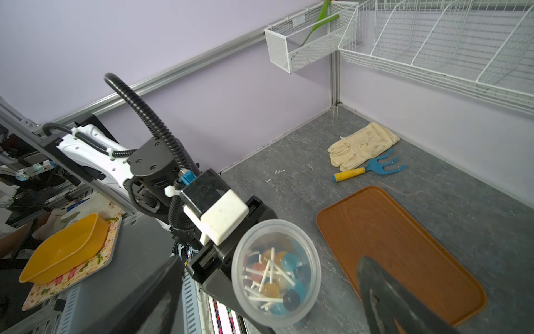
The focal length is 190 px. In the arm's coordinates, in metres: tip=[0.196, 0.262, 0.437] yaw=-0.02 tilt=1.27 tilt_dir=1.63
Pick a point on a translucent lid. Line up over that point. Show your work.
Translucent lid: pixel (286, 295)
Where the gripper would land: (285, 293)
Offset right in the picture: about 0.000 m
Offset up in the picture: about -0.001 m
Picture right, in the arm's axes = (cos(yaw), sin(yaw)) = (cos(-0.02), sin(-0.02)) = (1.000, -0.020)
Picture up, in the arm's axes = (-sin(yaw), cos(yaw)) = (0.020, 1.000)
Move = offset right * picture right + offset up * picture up = 0.000 * (1.000, -0.020) + (-0.001) * (0.020, 1.000) = (0.000, -0.001) m
Target = tip + move = (0.196, 0.262) + (0.000, -0.001) = (0.196, 0.261) m
Length of the move = sqrt(0.000^2 + (-0.001)^2) = 0.001 m
Lined up already (within 0.02 m)? 0.001 < 0.02, so yes
